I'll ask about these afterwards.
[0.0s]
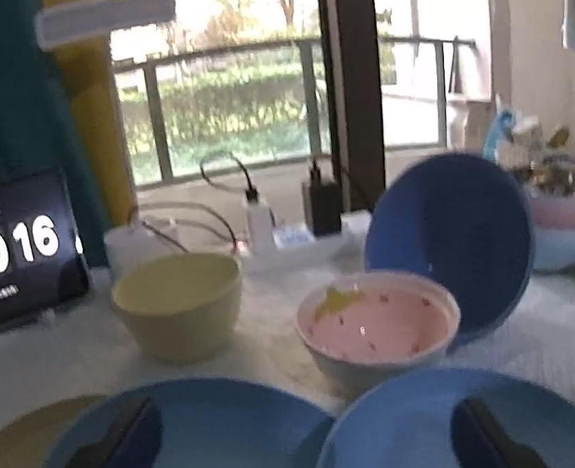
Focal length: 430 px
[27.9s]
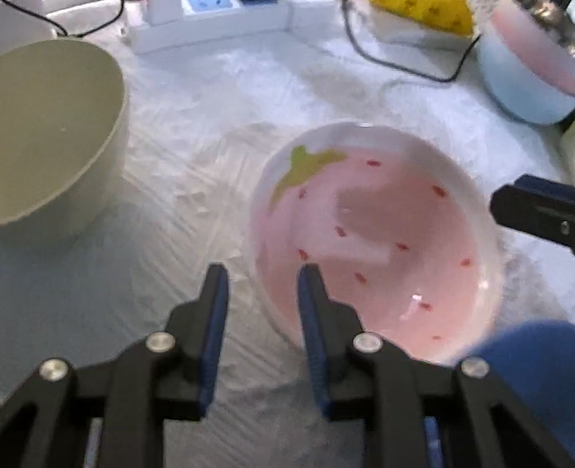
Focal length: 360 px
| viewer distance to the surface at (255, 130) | 0.22 m |
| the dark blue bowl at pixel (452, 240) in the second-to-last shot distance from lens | 0.39 m |
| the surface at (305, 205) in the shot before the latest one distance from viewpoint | 0.52 m |
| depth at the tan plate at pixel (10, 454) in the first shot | 0.22 m |
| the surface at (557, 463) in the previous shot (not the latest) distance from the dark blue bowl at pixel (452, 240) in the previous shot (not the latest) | 0.24 m |
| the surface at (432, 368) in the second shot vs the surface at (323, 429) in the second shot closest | the surface at (432, 368) in the second shot |
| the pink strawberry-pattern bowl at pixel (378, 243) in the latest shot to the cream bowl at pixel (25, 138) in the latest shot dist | 0.22 m |
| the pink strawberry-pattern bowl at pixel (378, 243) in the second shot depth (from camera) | 0.19 m |
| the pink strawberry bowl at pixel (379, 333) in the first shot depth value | 0.34 m |
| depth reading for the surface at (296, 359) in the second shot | 0.17 m |
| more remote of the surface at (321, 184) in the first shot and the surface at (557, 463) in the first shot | the surface at (321, 184) in the first shot |
